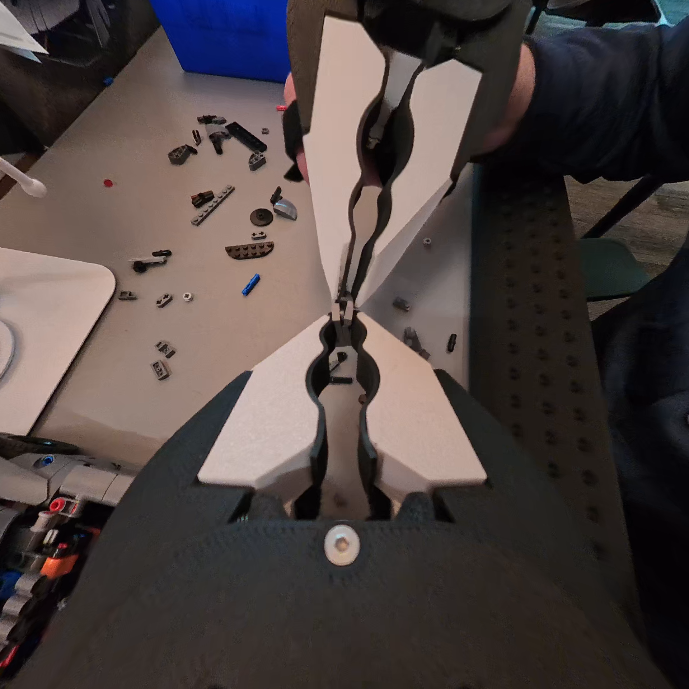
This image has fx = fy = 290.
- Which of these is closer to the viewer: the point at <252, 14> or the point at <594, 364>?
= point at <594, 364>
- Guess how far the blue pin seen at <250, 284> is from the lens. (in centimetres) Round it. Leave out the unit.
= 27
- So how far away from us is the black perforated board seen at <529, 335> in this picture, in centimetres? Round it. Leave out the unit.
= 24
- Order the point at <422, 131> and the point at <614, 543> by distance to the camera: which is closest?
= point at <422, 131>
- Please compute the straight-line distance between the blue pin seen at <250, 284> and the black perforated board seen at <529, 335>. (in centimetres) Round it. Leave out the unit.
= 25
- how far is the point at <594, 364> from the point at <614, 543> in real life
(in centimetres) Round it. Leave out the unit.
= 12
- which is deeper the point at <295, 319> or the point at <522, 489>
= point at <295, 319>
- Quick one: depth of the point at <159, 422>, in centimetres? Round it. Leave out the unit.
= 22
